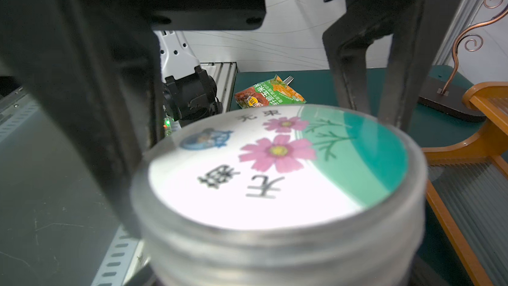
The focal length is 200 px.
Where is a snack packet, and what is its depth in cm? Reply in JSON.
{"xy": [271, 92], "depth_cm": 54.6}
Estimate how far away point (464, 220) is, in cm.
33.7
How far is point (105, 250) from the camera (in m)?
0.299
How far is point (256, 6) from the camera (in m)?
0.091
